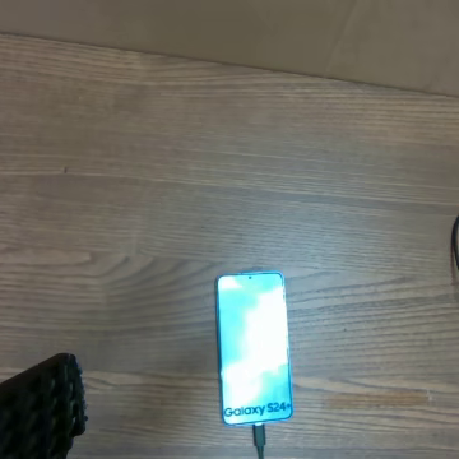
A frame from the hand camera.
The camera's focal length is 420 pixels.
Question: Question for the scene: gripper goes 39 centimeters ahead in its facing direction — is the phone still beyond it?
Answer: No

Question: Where's the phone relative to the claw, left or right? Tell me briefly.
Answer: To bring the tool in line with the phone, nudge it left.

